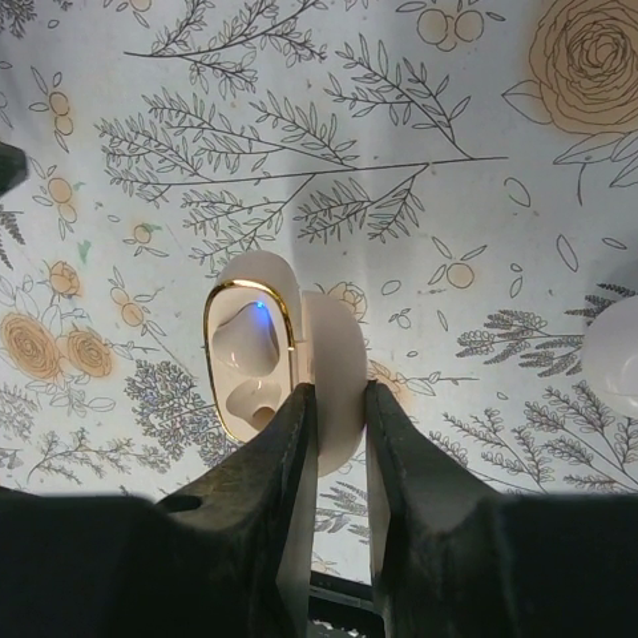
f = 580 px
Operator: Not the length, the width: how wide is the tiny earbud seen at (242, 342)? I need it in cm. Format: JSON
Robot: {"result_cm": 1.5}
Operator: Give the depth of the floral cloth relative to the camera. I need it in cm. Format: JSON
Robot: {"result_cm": 17.5}
